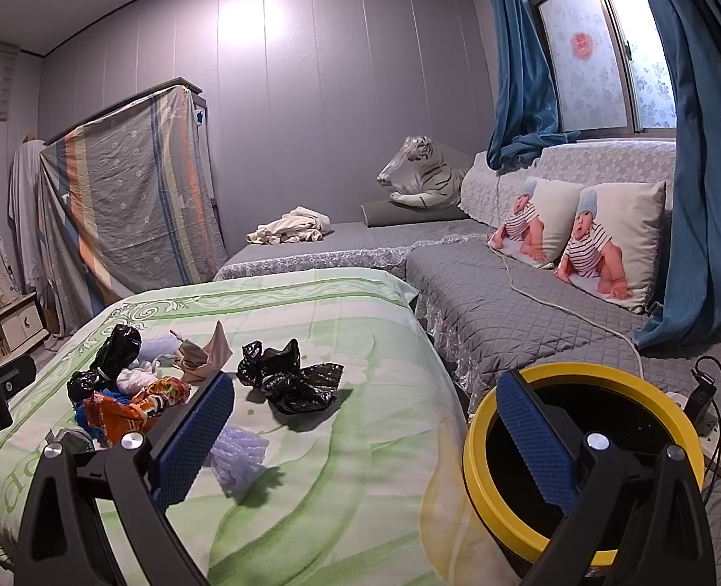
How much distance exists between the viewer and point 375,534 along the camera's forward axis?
175 mm

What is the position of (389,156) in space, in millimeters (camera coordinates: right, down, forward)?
(211, -1020, 2274)

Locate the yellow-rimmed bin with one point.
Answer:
(685, 444)

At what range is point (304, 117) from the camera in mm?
2140

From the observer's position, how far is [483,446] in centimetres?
25.5

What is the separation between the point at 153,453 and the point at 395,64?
8.812 feet

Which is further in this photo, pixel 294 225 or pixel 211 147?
pixel 211 147

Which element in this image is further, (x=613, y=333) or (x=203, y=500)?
(x=613, y=333)

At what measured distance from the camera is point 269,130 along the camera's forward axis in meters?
2.150

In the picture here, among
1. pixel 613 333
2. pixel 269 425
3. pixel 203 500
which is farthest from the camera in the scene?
pixel 613 333

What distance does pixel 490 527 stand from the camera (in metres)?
0.181

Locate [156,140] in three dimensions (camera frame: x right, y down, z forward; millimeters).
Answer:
(-1322, -964, 1623)

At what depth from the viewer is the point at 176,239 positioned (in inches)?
72.56

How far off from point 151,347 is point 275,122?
86.71 inches

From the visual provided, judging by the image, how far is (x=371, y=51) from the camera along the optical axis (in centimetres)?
199.6

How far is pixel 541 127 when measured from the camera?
150.4 cm

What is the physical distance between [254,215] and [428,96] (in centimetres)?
163.2

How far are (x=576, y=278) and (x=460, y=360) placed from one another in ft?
1.509
